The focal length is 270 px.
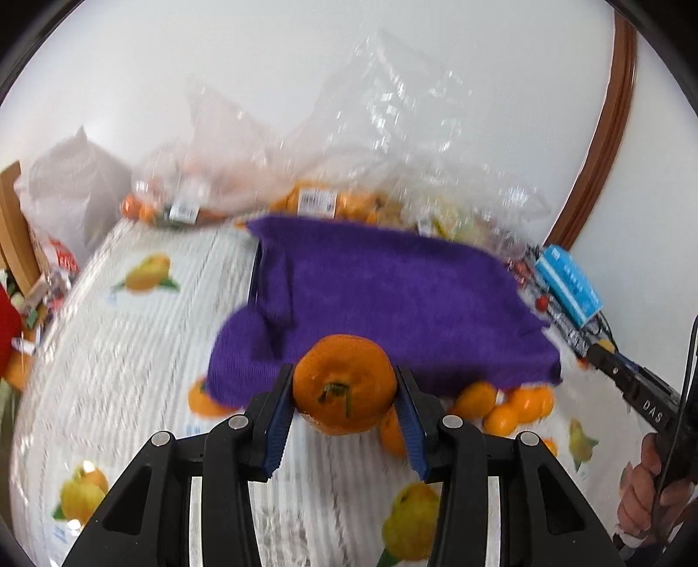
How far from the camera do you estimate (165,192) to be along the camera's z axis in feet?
0.843

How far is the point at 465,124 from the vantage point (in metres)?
0.388

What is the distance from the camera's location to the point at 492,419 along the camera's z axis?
19.0 centimetres

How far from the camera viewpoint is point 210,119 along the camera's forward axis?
206mm

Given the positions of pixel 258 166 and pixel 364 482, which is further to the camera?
pixel 258 166

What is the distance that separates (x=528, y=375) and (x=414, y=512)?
0.190 meters

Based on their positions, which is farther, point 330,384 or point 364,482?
point 364,482

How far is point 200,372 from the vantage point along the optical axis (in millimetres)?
185

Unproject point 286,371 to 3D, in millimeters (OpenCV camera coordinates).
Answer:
(-24, 28, 107)

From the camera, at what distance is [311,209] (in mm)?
364

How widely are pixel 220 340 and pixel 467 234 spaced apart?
1.160ft

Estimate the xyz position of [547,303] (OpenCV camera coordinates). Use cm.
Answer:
(33.9, 0.1, 35.6)

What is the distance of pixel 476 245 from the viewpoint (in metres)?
0.366

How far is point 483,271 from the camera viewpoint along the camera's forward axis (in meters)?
0.361

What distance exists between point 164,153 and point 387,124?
0.262m

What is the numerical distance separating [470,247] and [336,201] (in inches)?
8.21

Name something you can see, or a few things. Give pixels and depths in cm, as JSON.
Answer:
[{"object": "large orange mandarin", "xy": [345, 384], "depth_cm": 9.2}, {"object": "purple towel", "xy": [393, 301], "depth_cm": 28.7}, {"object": "tablecloth", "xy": [122, 349], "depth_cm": 17.2}]

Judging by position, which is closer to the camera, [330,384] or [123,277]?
[330,384]
